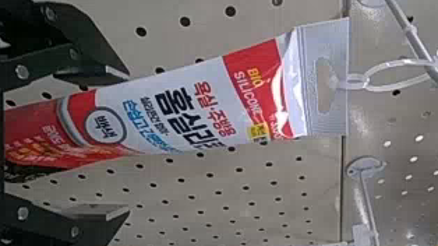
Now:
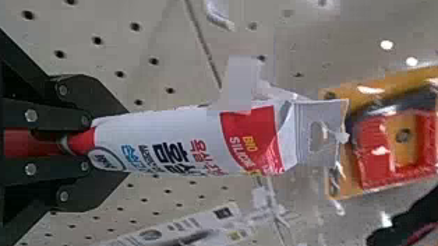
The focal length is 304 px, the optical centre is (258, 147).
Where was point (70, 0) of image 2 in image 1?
[226, 12]
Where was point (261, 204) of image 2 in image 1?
[364, 244]
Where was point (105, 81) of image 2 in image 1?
hidden
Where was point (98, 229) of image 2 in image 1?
[173, 228]
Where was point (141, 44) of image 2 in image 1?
hidden
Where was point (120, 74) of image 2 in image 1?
hidden
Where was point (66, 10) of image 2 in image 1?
[219, 21]
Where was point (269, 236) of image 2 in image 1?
out of view
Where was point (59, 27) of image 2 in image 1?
[206, 37]
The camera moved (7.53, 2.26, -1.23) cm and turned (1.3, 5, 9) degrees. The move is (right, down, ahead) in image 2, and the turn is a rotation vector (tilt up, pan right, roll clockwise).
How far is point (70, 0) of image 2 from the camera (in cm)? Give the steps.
Same point in image 1: (226, 12)
Lens distortion: small
Without the rotation = (226, 12) rotated by (-1.3, -5, -9) degrees = (179, 27)
Shift in x = 179 - 70 = 109 px
Pixels from centre = 179 - 258 = -79 px
Depth = (focal length * move right - pixels from centre * move ahead) / shift = (304 * 7.53 - (-79) * (-1.23)) / 109 = (2289.12 - 97.17) / 109 = 2191.95 / 109 = 20.1 cm
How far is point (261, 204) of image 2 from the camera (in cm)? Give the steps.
Same point in image 1: (364, 244)
Lens distortion: small
Without the rotation = (364, 244) rotated by (-1.3, -5, -9) degrees = (350, 233)
Shift in x = 350 - 261 = 89 px
Pixels from centre = 350 - 258 = 92 px
Depth = (focal length * move right - pixels from centre * move ahead) / shift = (304 * 7.53 - 92 * (-1.23)) / 89 = (2289.12 - (-113.16)) / 89 = 2402.28 / 89 = 27.0 cm
